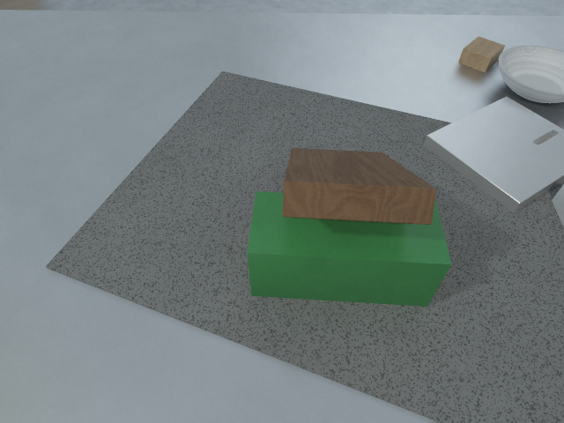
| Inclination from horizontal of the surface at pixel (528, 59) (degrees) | 52° |
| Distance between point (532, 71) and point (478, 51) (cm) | 6 centimeters |
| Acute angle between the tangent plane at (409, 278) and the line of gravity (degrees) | 0° |
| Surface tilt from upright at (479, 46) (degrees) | 90° |
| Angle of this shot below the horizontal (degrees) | 50° |
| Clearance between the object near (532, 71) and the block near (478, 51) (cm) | 1 centimeter |
